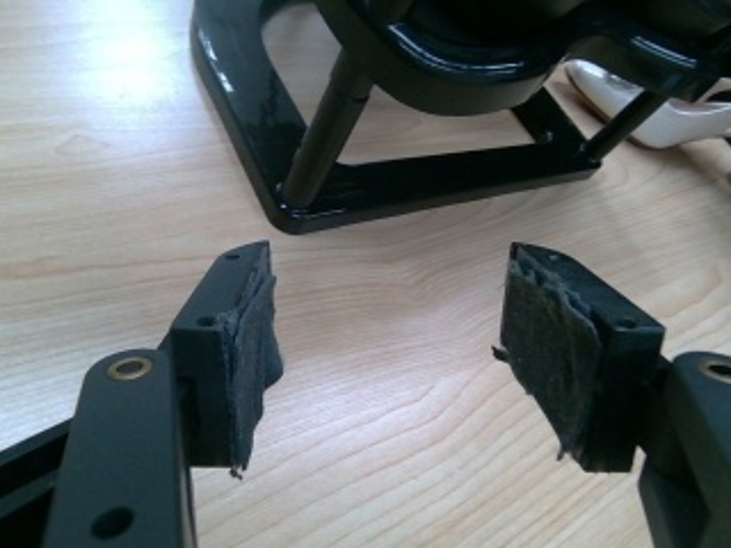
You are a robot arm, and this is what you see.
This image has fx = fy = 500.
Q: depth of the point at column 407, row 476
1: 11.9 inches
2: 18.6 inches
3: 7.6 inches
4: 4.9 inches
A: 3
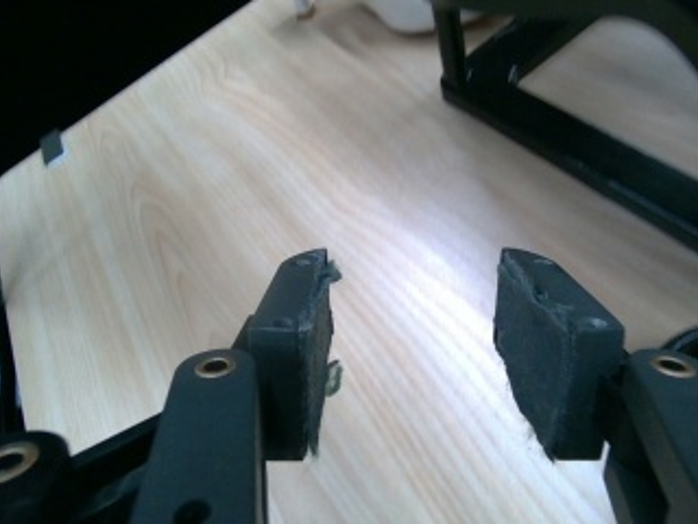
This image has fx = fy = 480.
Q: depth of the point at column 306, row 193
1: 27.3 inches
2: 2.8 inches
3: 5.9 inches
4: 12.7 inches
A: 4
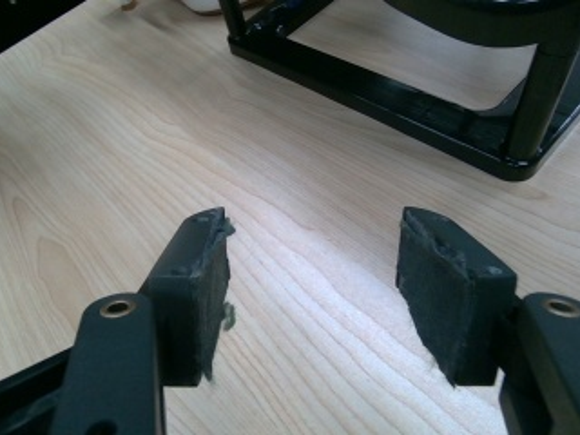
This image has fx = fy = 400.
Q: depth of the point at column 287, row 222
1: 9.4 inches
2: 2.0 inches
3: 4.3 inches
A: 1
